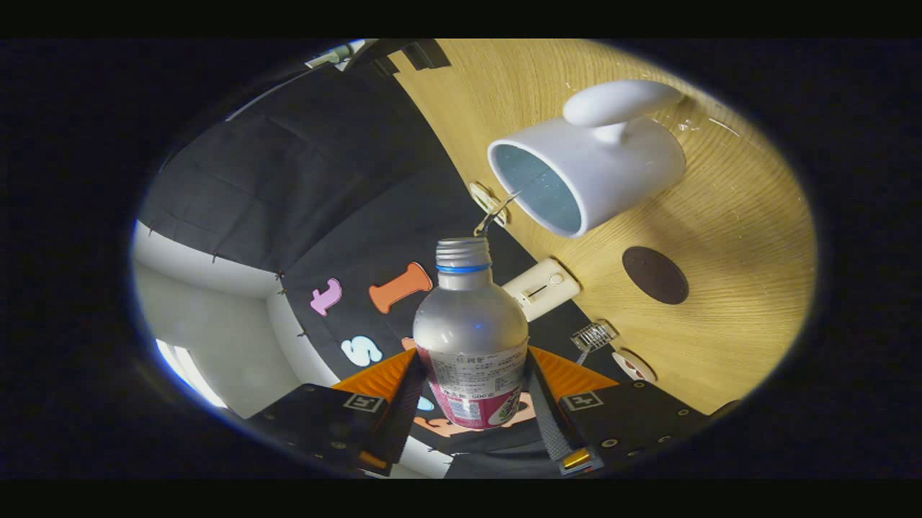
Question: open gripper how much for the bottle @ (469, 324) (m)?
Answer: Close to 0.06 m.

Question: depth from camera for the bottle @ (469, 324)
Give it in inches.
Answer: That's 4 in.

